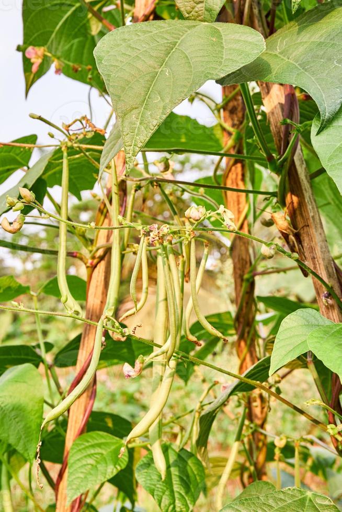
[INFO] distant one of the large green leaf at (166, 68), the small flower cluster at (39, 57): small flower cluster
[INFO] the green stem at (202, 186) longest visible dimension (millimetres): 106
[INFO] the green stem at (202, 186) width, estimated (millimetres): 3
